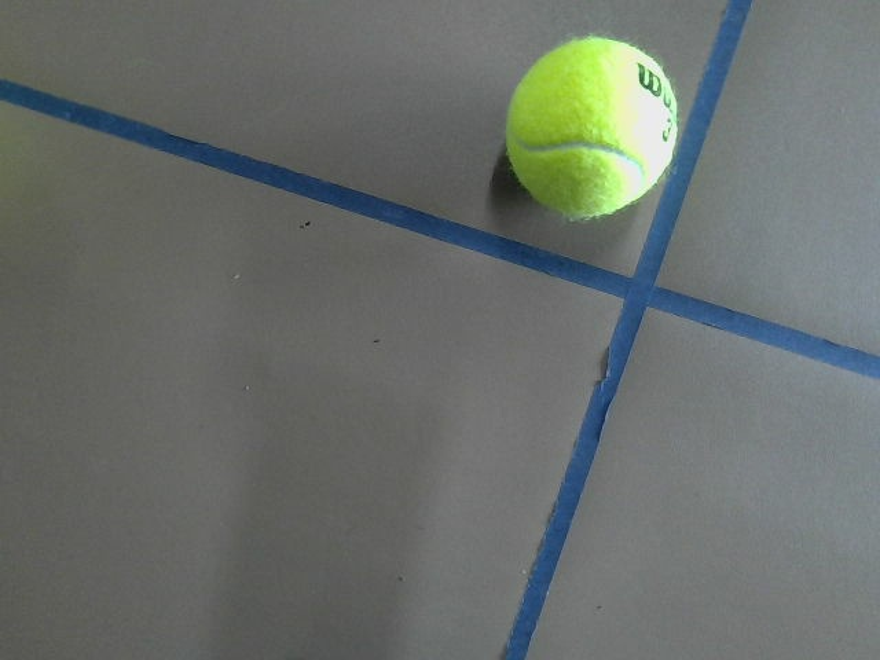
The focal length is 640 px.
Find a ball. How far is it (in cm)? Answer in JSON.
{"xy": [591, 116], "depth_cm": 23.2}
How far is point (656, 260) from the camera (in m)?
0.29
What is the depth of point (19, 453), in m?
0.32
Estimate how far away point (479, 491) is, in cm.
30.3
